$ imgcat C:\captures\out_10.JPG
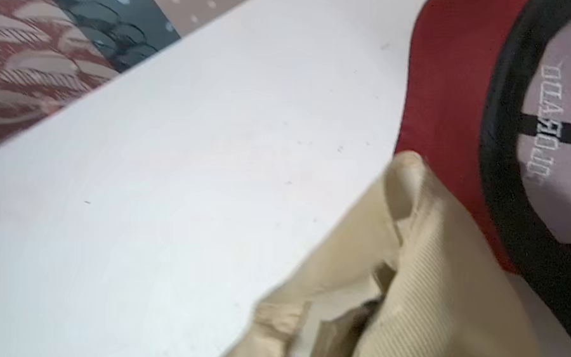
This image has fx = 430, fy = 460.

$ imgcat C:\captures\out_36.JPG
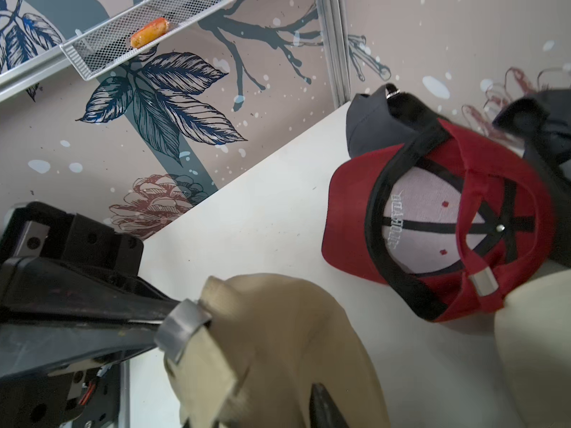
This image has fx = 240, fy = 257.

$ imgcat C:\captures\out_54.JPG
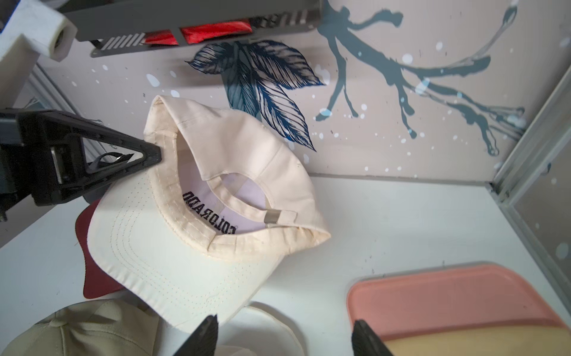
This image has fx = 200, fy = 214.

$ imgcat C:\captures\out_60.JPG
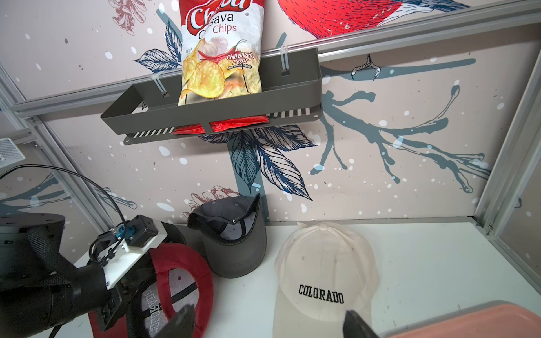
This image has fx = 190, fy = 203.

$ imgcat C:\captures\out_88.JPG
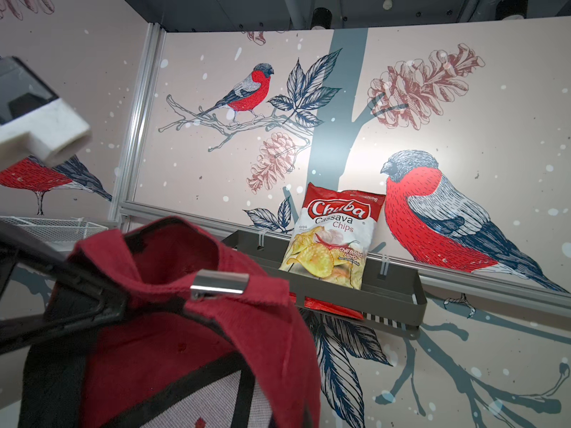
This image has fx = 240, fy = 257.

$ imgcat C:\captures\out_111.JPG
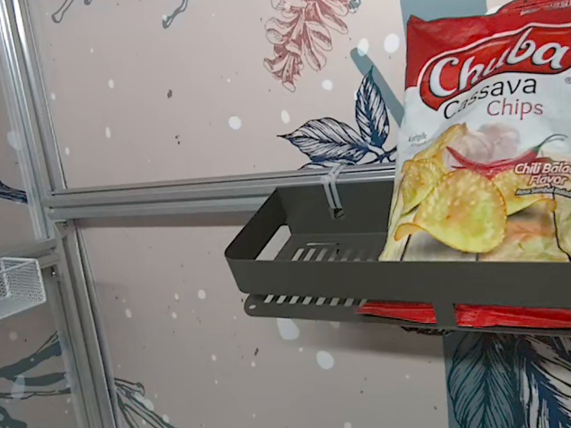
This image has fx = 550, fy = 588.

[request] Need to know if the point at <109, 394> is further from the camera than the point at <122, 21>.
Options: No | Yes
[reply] Yes
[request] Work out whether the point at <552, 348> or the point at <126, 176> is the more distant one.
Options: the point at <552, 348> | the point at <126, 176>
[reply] the point at <126, 176>
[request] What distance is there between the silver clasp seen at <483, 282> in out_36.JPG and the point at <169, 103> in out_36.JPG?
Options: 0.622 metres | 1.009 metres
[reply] 0.622 metres
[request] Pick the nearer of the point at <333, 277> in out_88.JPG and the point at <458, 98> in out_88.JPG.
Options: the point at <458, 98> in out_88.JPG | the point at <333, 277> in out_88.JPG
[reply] the point at <333, 277> in out_88.JPG
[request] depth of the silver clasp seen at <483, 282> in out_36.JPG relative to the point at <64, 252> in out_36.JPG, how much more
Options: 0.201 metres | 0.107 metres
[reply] 0.107 metres
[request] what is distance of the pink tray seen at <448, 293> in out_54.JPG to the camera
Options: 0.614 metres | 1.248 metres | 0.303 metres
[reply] 0.303 metres
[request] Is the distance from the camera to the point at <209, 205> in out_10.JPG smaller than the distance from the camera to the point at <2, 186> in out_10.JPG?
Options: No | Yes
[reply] Yes
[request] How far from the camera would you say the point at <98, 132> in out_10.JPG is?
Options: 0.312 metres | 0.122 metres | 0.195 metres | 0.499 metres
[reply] 0.499 metres
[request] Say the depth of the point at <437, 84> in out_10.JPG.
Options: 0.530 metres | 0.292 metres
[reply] 0.292 metres
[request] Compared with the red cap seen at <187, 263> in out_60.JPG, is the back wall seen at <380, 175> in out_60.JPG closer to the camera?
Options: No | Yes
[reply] No
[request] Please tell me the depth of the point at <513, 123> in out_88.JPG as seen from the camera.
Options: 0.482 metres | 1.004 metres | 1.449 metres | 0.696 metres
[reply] 0.482 metres
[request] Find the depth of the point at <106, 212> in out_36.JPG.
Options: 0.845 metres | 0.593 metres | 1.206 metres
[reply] 0.593 metres
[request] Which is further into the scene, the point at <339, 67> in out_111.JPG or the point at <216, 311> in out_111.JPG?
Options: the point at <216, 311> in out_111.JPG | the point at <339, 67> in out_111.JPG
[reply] the point at <216, 311> in out_111.JPG
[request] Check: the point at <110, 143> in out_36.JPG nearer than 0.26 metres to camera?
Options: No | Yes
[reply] No
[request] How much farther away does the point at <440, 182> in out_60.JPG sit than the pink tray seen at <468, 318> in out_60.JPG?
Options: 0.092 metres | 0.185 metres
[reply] 0.185 metres
